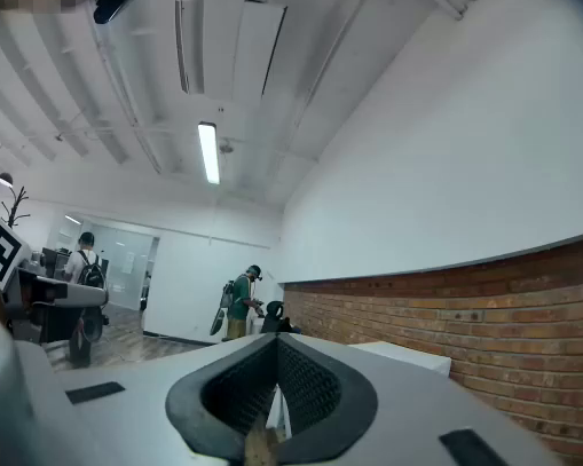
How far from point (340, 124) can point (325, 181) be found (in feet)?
2.383

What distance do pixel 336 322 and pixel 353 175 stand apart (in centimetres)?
140.5

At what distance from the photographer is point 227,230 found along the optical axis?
11.700 ft

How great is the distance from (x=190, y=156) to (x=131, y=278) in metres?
2.946

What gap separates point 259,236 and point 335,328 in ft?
8.679

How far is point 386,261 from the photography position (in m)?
0.992

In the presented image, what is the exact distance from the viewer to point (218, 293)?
313.9 cm

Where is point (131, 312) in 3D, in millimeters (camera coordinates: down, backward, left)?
(1692, -2694, 3546)

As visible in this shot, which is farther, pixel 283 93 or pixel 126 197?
pixel 126 197

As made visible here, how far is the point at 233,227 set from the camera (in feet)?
11.894

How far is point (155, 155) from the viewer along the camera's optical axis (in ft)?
9.601

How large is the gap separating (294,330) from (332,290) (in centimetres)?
80.9

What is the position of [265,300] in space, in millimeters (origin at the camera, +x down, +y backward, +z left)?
(1395, -3366, 539)

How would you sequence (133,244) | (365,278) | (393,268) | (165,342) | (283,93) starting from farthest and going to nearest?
(133,244) > (165,342) > (283,93) > (365,278) > (393,268)

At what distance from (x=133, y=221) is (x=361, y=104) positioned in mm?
4591

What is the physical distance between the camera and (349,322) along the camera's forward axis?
1.342 m

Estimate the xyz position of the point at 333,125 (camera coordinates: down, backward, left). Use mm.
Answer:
(-1318, -1938, -524)

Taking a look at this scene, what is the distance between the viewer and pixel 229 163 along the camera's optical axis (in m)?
3.000

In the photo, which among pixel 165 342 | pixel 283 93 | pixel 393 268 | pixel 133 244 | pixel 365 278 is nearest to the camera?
pixel 393 268

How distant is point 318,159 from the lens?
249.6 centimetres

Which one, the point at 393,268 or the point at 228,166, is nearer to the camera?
the point at 393,268

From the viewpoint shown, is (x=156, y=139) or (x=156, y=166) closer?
(x=156, y=139)

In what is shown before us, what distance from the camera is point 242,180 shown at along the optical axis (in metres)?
3.467
